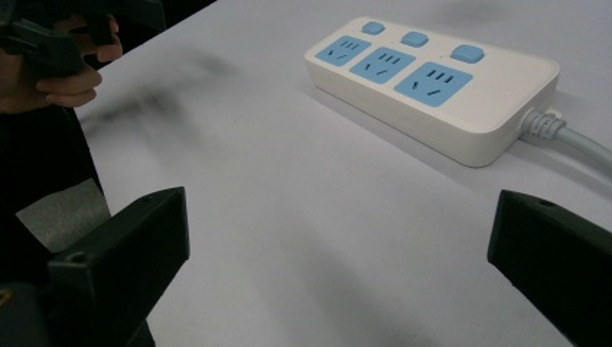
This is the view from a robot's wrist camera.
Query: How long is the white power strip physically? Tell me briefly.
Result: 15.7 centimeters.
